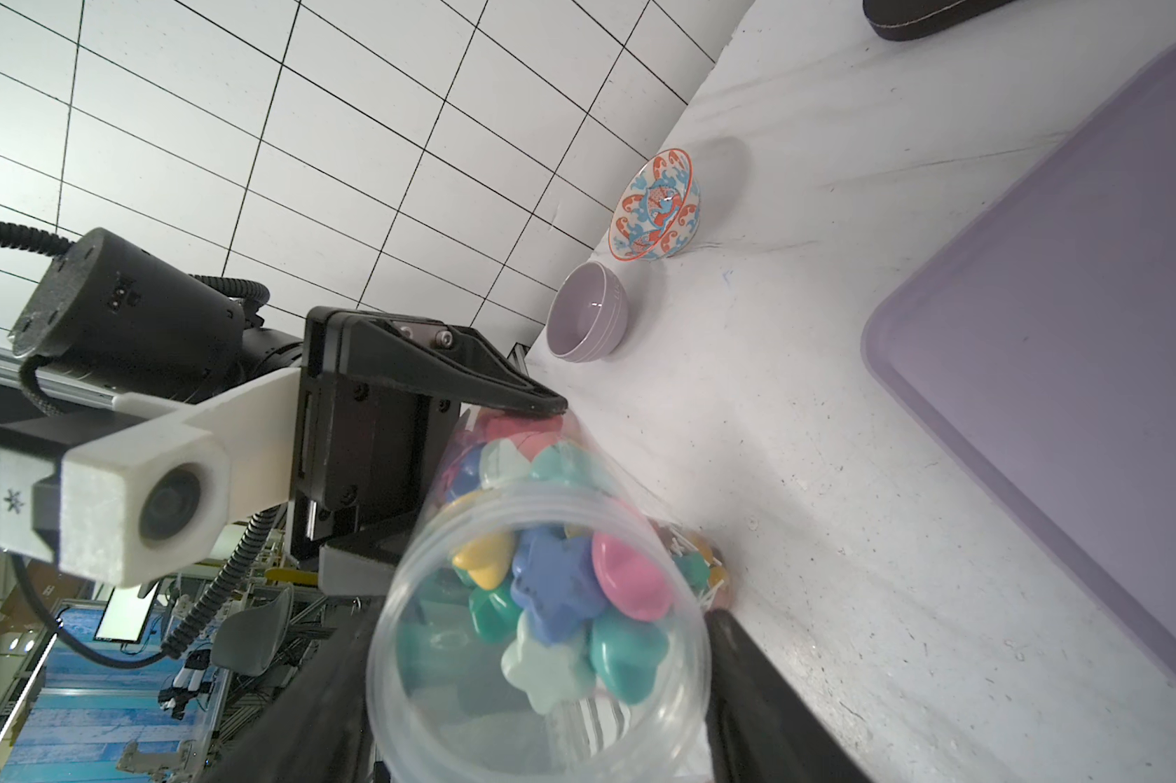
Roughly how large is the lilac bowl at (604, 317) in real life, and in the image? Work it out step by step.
Actual span ≈ 11.9 cm
Edges: (563, 359), (614, 274)
Span in the image = √((614 - 563)² + (359 - 274)²) = 99 px
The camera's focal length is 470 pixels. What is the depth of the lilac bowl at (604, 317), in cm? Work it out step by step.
Distance = focal length × actual span / span in the image = 470 × 11.9 / 99 = 56.5 cm
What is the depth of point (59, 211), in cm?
55.0
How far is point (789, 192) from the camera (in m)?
0.426
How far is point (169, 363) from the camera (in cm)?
19.6
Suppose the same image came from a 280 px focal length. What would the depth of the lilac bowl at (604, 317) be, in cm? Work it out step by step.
Distance = focal length × actual span / span in the image = 280 × 11.9 / 99 = 33.7 cm
